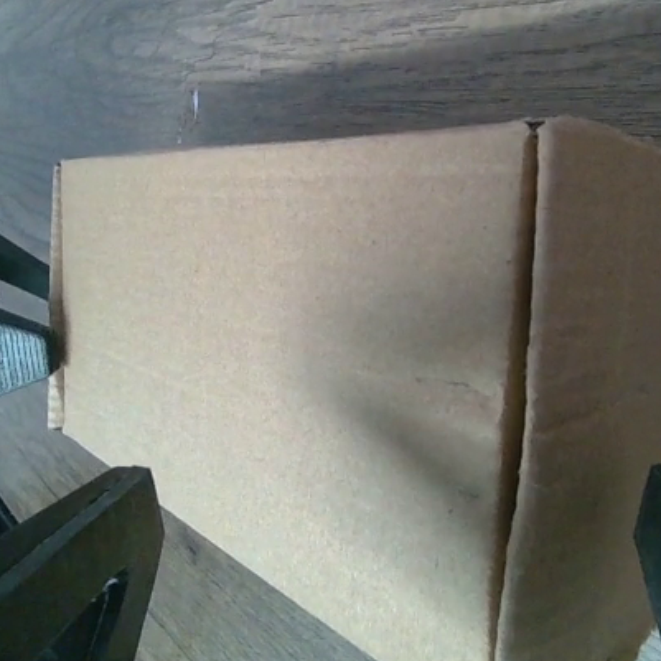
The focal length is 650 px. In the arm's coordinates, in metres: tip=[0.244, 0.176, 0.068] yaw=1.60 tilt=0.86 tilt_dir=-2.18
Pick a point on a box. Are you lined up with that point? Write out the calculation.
Box: at (383, 356)
Where the gripper would land, going straight down: (421, 498)
Gap right in the picture ≈ -0.007 m
Gap up in the picture ≈ 0.021 m
Picture right, in the arm's axes = (cos(yaw), sin(yaw)) = (cos(1.60), sin(1.60)) = (-0.029, 1.000)
Picture up, in the arm's axes = (-sin(yaw), cos(yaw)) = (-1.000, -0.029)
Move = gap right × picture right + gap up × picture up = -0.007 × (-0.029, 1.000) + 0.021 × (-1.000, -0.029) = (-0.021, -0.008) m
New position = tip + move = (0.244, 0.176) + (-0.021, -0.008) = (0.223, 0.168) m
Distance to move = √((-0.021)² + (-0.008)²) = 0.022 m
Lined up (within 0.02 m)? 0.022 ≥ 0.02, so no
